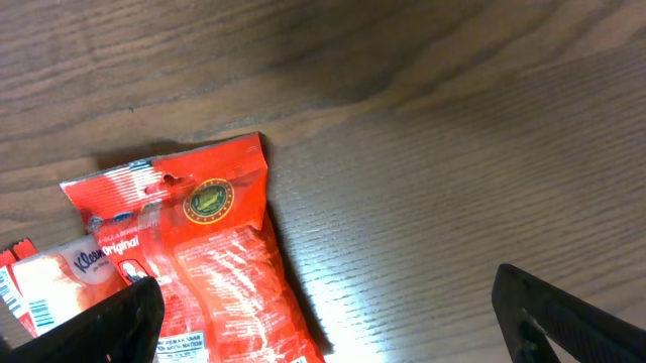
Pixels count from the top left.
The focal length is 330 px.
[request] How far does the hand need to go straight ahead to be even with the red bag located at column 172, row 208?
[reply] 86 mm.
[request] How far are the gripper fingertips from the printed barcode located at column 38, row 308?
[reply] 156 mm.
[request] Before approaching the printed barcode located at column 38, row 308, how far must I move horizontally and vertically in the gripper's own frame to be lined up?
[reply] 139 mm to the left / 53 mm down.
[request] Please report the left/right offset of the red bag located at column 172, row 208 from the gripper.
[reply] 83 mm to the left.
